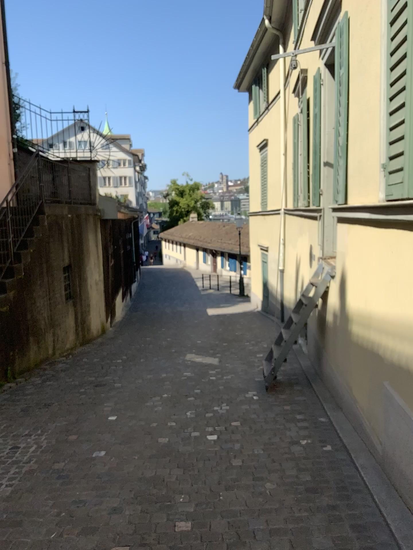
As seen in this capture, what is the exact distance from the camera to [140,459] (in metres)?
3.49

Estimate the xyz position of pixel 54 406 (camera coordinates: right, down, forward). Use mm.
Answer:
(-1657, 1433, 4996)

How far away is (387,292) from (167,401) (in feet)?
9.47

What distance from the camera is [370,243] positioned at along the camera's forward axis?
3.28m

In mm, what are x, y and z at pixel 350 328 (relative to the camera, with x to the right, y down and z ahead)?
(1213, 469, 3920)

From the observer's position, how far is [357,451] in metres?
3.34

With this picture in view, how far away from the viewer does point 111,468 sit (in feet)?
11.0

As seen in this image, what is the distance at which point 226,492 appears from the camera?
2938 millimetres

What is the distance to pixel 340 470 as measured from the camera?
315 cm

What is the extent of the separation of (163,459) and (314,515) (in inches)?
50.1

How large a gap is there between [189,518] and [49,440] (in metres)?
1.83

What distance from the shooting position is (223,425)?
4148mm

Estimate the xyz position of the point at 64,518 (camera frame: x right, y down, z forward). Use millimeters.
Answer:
(-843, 1445, 2734)

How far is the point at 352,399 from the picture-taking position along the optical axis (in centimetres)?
378

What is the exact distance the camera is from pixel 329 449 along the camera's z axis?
11.5ft
